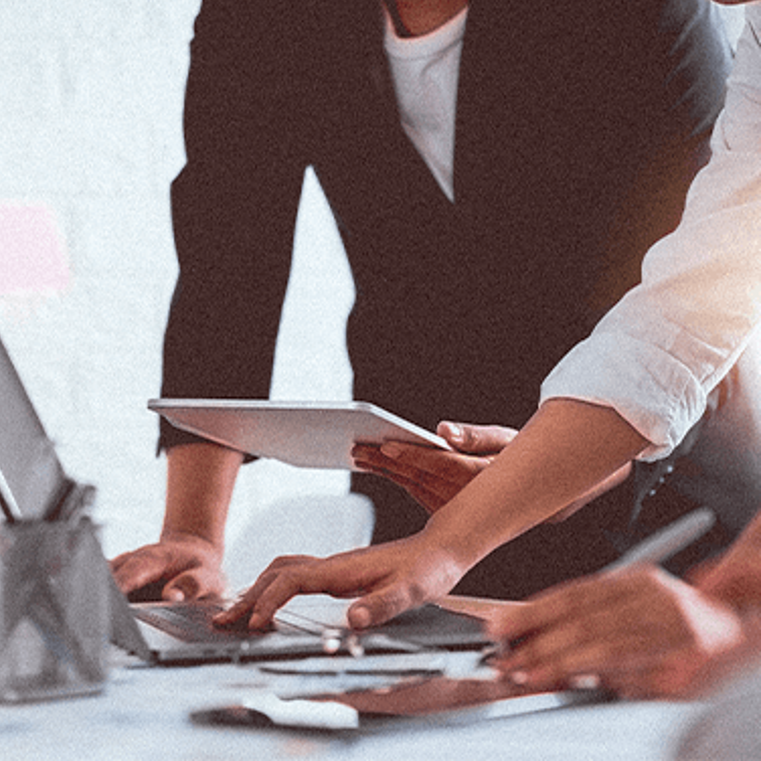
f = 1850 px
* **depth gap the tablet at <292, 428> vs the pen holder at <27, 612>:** 0.4 m
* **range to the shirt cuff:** 1.3 m
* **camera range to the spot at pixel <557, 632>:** 1.0 m
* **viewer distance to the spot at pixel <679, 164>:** 1.7 m
